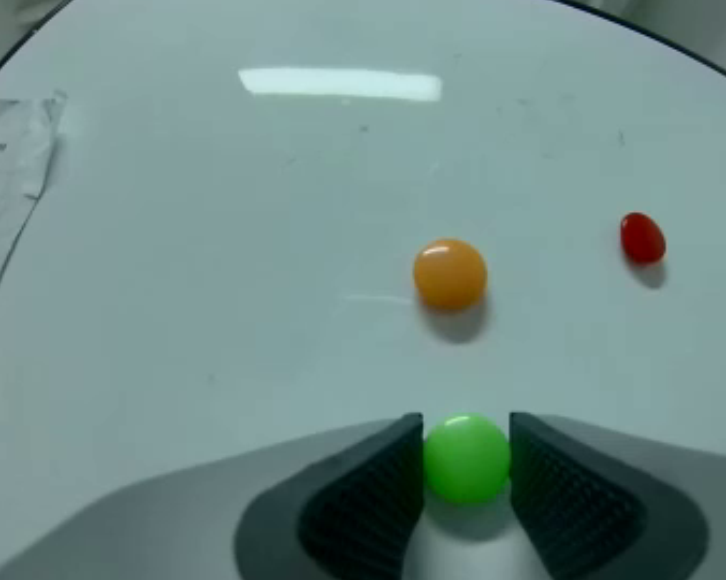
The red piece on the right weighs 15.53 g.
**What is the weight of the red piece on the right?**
15.53 g

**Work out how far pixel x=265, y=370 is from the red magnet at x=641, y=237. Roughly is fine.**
18 centimeters

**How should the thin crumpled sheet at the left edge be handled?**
Gently, so it doesn't tear

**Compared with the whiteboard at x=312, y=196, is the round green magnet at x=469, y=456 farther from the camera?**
no

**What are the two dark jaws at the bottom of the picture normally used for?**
They are used to grip and hold things.

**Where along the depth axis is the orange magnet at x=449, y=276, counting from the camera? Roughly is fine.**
12 centimeters

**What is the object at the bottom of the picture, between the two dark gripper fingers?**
It is a round, glossy green piece that looks like a magnet.

